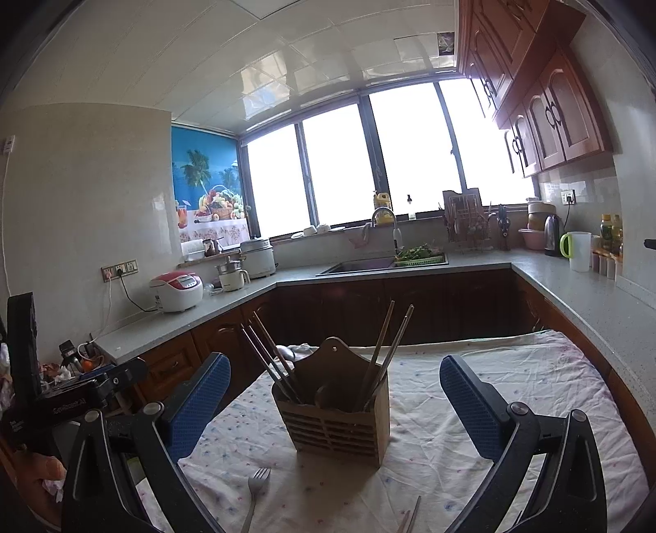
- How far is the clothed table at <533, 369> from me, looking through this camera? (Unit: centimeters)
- 38 cm
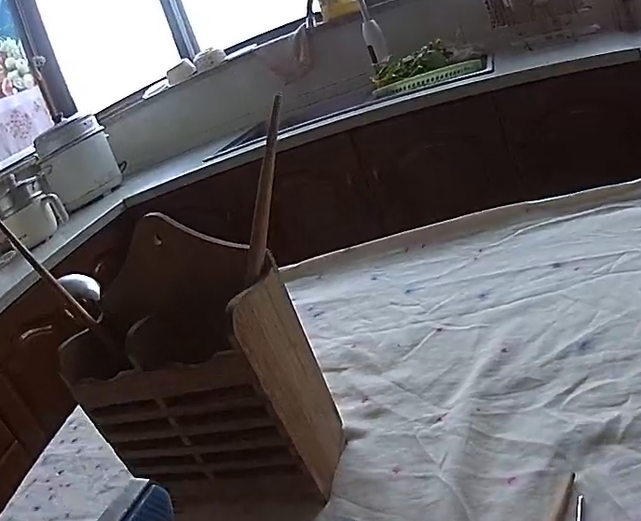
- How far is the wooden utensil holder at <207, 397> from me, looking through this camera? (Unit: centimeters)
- 31 cm
